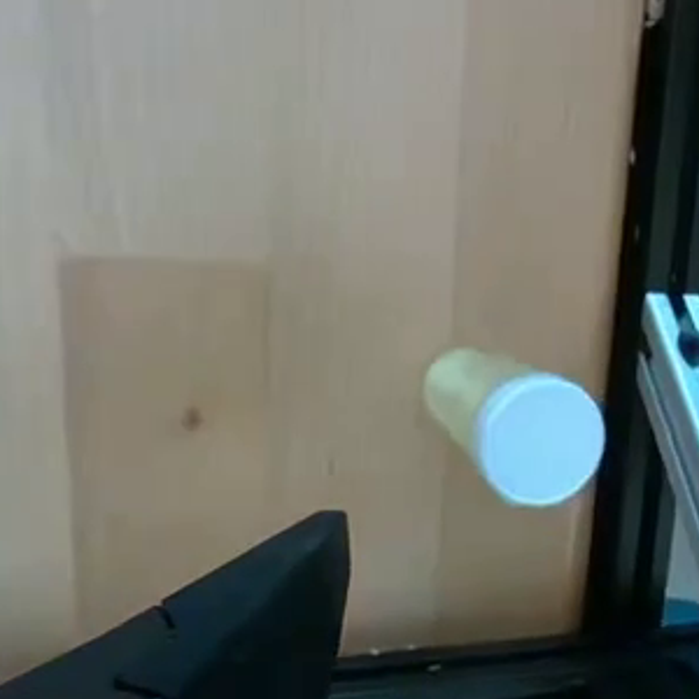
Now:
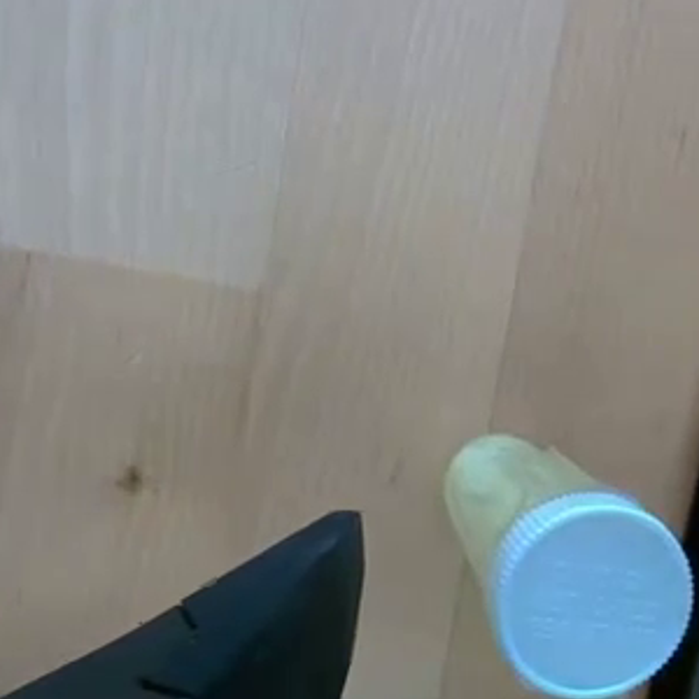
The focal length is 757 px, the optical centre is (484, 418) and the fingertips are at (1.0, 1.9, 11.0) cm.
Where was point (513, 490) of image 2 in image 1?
[475, 386]
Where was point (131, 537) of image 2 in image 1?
[199, 464]
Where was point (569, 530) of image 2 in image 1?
[518, 402]
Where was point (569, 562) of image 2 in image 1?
[522, 420]
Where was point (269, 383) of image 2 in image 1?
[283, 334]
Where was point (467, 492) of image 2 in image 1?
[442, 394]
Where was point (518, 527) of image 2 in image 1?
[484, 409]
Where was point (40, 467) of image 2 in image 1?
[123, 421]
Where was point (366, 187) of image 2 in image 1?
[337, 175]
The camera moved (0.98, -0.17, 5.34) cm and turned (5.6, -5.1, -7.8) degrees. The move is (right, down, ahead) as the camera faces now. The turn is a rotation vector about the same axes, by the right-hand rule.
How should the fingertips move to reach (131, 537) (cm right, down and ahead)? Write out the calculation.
Same point in image 1: (199, 464)
Lens distortion: small
With the camera's turn undone = (199, 464) rotated by (-5.6, 5.1, 7.8) degrees = (263, 502)
Shift in x = 263 - 131 = 132 px
Pixels from centre = 263 - 484 = -221 px
Depth = (focal length * move right - pixels from centre * move ahead) / shift = (757 * 0.98 - (-221) * 5.34) / 132 = (741.86 - (-1180.14)) / 132 = 1922 / 132 = 14.6 cm
Right of the camera = (x - centre x) * depth / focal length = (131 - 484) * 14.6 / 757 = -6.8 cm
Down from the camera = (y - centre y) * depth / focal length = (537 - 418) * 14.6 / 757 = 2.3 cm
From the fingertips = (right, down, depth) - fingertips = (-6.8, 2.3, 14.6) - (1.0, 1.9, 11.0) = (-7.8, 0.4, 3.6) cm
Is that point where the fingertips would close? no
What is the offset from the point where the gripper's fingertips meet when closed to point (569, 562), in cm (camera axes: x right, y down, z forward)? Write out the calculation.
Same point in image 1: (522, 420)
Lens distortion: small
With the camera's turn undone = (522, 420) rotated by (-5.6, 5.1, 7.8) degrees = (585, 504)
Shift in y = 504 - 562 = -58 px
Pixels from centre = 504 - 418 = 86 px
Depth = (focal length * move down - pixels from centre * move ahead) / shift = (757 * (-0.17) - 86 * 5.34) / (-58) = (-128.69 - 459.24) / (-58) = -587.93 / (-58) = 10.1 cm
Right of the camera = (x - centre x) * depth / focal length = (569 - 484) * 10.1 / 757 = 1.1 cm
Down from the camera = (y - centre y) * depth / focal length = (562 - 418) * 10.1 / 757 = 1.9 cm
From the fingertips = (right, down, depth) - fingertips = (1.1, 1.9, 10.1) - (1.0, 1.9, 11.0) = (0.1, 0.0, -0.9) cm
Is that point where the fingertips would close? yes
